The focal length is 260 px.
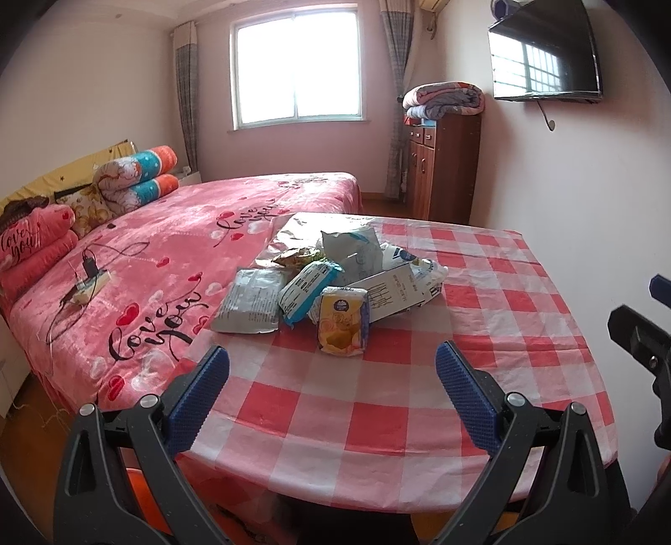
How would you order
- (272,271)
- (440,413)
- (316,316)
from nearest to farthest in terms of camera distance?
1. (440,413)
2. (316,316)
3. (272,271)

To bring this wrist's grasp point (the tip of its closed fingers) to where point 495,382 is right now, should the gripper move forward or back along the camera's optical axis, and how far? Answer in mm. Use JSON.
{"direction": "back", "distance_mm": 56}

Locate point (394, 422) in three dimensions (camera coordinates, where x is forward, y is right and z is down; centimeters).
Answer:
(21.7, 6.2, 14.6)

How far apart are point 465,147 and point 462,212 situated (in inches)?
17.67

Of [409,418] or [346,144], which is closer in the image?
[409,418]

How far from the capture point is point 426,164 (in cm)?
159.2

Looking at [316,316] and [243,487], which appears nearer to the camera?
[243,487]

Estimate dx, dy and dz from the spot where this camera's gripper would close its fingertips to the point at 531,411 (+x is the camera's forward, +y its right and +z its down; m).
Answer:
(-0.077, 0.063, 0.009)

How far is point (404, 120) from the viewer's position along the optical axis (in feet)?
6.911

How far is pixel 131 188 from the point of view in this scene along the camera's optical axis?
1.367 meters

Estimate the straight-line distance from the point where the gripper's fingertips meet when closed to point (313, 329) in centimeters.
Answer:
20.3

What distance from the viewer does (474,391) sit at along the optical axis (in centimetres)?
7.3

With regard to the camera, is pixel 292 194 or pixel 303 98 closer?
pixel 292 194

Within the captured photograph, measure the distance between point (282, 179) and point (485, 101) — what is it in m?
1.415

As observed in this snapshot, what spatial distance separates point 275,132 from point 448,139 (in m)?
1.845

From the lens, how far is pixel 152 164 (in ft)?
4.867

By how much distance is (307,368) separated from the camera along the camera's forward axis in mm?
277

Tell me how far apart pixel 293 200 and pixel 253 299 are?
84.3 cm

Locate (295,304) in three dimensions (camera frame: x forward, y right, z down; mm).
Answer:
(313, -44, 38)

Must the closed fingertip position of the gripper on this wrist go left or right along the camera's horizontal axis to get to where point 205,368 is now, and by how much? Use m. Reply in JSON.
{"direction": "left", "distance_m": 0.049}

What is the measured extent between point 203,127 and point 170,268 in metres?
2.604

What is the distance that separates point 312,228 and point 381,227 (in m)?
0.159

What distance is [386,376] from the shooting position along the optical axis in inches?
10.37

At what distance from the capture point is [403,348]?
11.64 inches

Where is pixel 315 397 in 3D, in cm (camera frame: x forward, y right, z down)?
(24.7, -1.7, 12.9)

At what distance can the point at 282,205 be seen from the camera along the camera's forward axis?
3.445 ft

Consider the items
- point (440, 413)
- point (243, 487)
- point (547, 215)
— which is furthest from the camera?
point (547, 215)
